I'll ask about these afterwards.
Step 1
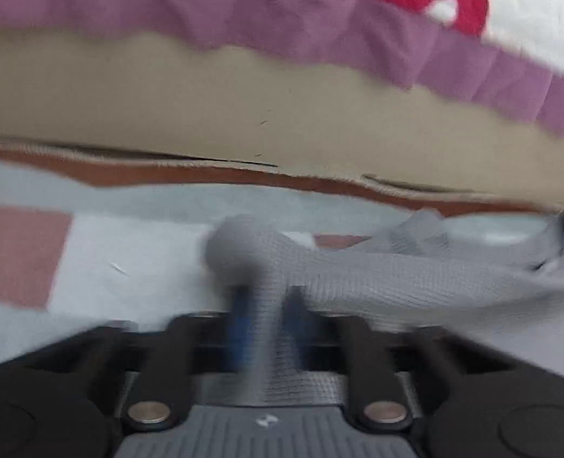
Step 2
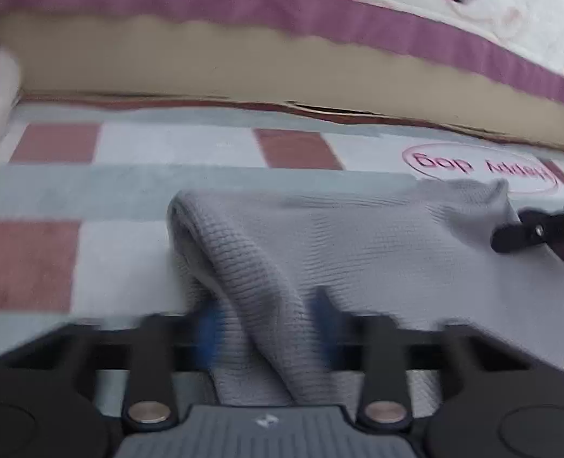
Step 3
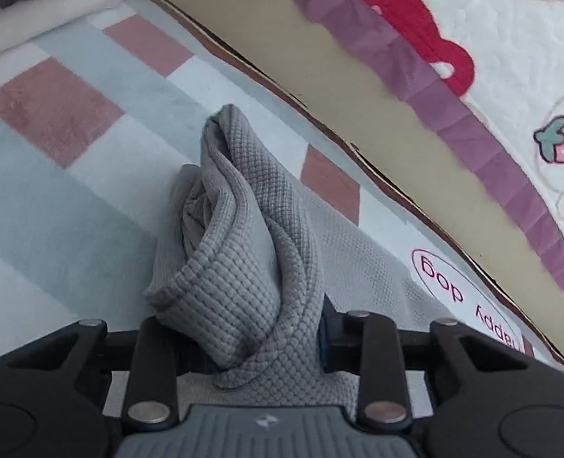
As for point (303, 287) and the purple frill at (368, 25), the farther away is the purple frill at (368, 25).
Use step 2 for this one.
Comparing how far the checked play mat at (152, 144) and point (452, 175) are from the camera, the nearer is the checked play mat at (152, 144).
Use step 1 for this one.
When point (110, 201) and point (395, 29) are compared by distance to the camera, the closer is point (395, 29).
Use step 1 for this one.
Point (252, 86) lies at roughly 228 millimetres from the camera.
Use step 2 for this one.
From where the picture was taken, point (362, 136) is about 422 millimetres away.
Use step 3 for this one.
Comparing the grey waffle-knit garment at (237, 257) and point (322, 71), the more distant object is point (322, 71).
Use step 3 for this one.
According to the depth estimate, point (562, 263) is 472 millimetres from the camera.
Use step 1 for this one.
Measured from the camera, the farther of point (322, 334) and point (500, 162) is point (500, 162).
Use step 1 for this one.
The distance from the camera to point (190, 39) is 201 millimetres.
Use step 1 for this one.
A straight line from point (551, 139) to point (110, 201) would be 344 millimetres long.
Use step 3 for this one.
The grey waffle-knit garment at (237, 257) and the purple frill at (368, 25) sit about 318 millimetres from each other.
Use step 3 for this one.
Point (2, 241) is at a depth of 147 millimetres.
